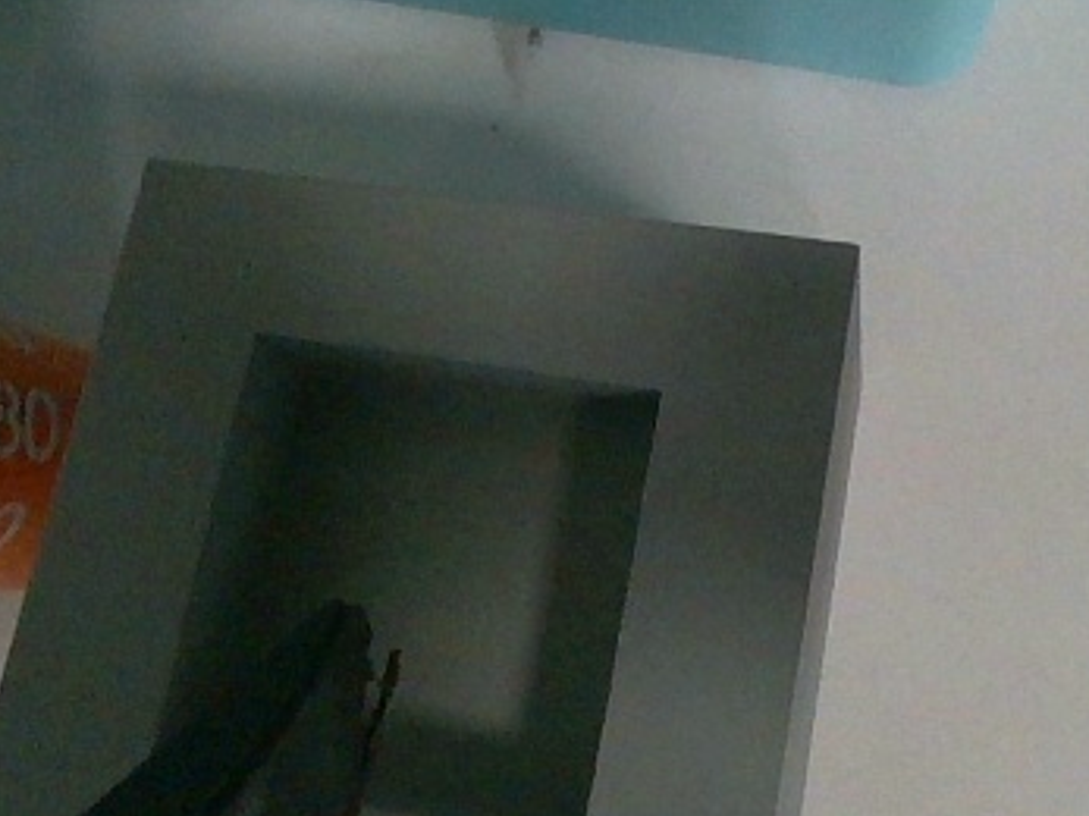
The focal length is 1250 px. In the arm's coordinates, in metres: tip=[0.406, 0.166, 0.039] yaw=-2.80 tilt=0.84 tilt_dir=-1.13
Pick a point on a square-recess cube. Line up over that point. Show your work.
Square-recess cube: pixel (707, 569)
Spot straight below the gripper: (833, 646)
Error right in the image ≈ -0.014 m
Error up in the image ≈ 0.008 m
Image right, in the arm's axes = (cos(yaw), sin(yaw)) = (cos(-2.80), sin(-2.80)) = (-0.942, -0.335)
Image up, in the arm's axes = (-sin(yaw), cos(yaw)) = (0.335, -0.942)
Move = error right × image right + error up × image up = -0.014 × (-0.942, -0.335) + 0.008 × (0.335, -0.942) = (0.016, -0.003) m
Target = tip + move = (0.406, 0.166) + (0.016, -0.003) = (0.422, 0.163) m
Length of the move = √(0.016² + (-0.003)²) = 0.016 m
Already lined up (within 0.02 m)? 0.016 < 0.02, so yes
